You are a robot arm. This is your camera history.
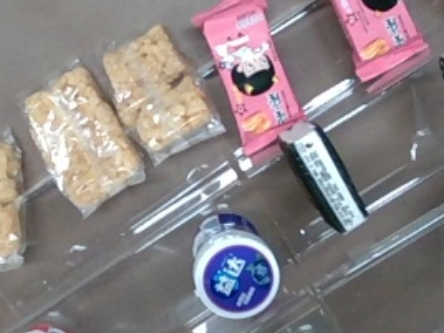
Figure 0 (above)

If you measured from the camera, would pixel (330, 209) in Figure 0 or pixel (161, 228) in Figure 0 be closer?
pixel (330, 209) in Figure 0
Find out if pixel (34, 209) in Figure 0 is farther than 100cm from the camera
no
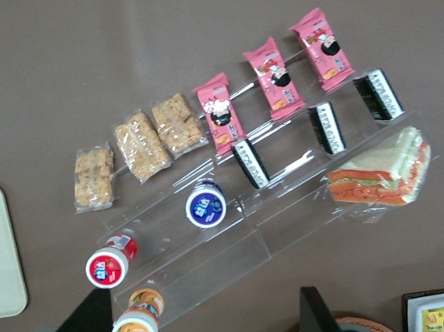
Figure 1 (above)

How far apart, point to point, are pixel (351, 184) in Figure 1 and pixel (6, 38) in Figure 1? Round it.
approximately 62cm
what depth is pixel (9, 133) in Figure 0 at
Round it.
approximately 55cm
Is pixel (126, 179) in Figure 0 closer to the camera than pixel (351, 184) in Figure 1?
no
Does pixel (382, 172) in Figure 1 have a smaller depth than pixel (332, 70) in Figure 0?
yes
